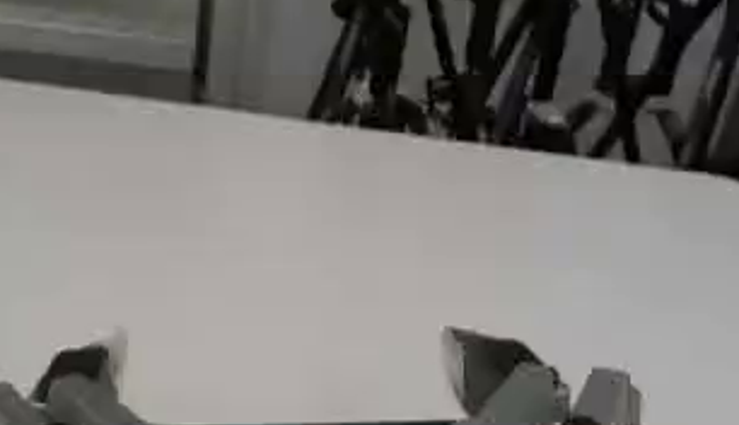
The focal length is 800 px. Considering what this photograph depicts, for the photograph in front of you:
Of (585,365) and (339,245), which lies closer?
(585,365)

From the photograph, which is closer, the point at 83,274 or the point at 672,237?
the point at 83,274

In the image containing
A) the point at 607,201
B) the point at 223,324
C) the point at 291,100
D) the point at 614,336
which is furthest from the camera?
the point at 291,100

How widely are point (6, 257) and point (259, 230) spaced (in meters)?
0.141

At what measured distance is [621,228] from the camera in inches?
21.82

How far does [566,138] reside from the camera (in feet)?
4.350

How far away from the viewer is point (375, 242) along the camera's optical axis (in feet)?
1.548

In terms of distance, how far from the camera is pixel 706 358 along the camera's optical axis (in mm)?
415

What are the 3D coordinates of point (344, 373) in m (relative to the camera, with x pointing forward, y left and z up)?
(0.350, 0.012, -0.069)

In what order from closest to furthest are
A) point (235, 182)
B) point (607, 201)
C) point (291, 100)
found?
point (235, 182) → point (607, 201) → point (291, 100)

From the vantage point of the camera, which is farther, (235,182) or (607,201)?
(607,201)

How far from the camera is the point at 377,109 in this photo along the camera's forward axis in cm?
113.2

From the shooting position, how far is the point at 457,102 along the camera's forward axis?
1.248m

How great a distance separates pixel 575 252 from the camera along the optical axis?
0.505 meters

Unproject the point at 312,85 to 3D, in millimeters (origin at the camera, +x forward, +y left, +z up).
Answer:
(1592, 116, 253)

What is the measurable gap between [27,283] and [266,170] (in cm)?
20.9

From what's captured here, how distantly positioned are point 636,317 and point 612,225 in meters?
0.124

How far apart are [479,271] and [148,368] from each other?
204 millimetres

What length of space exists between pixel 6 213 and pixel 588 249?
1.137ft

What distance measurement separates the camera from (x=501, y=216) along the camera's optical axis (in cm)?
53.7

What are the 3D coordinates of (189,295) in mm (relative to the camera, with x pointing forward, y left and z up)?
(383, 88, -40)

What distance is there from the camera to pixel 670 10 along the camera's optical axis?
1372 millimetres

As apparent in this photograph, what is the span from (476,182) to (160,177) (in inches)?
8.89
